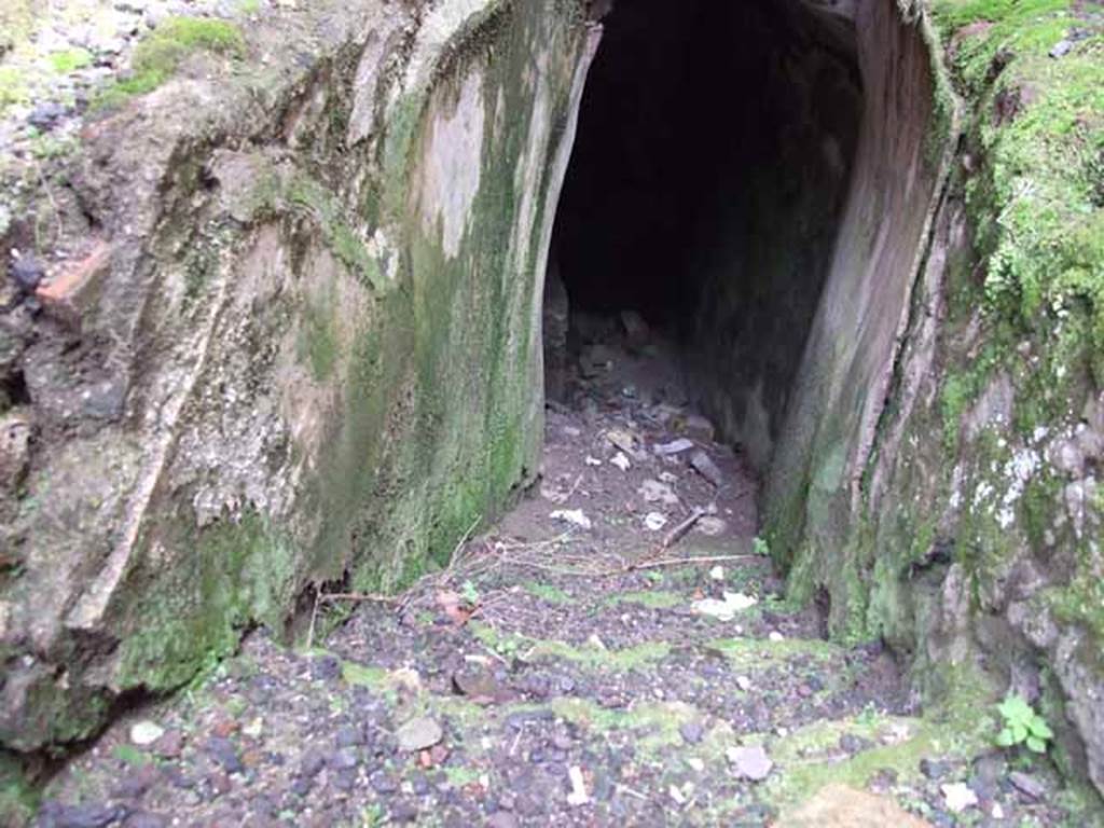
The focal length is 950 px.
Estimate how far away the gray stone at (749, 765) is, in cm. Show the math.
Edge pixels: (729, 762), (772, 762)
Physical size ~ 9.8 cm
Apparent size = 772 - 729 = 43 px
Distance from the camera = focal length * physical size / apparent size = 950 * 9.8 / 43 = 216.5 cm
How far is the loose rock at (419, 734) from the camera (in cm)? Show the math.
Edge pixels: (395, 734), (443, 734)
Physical size ~ 10.8 cm
Apparent size = 443 - 395 = 48 px
Distance from the camera = focal length * physical size / apparent size = 950 * 10.8 / 48 = 213.8 cm
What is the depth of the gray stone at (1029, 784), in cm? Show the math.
Edge pixels: (1008, 774), (1046, 795)
Physical size ~ 9.2 cm
Apparent size = sqrt((1046 - 1008)**2 + (795 - 774)**2) = 43 px
Distance from the camera = focal length * physical size / apparent size = 950 * 9.2 / 43 = 203.3 cm
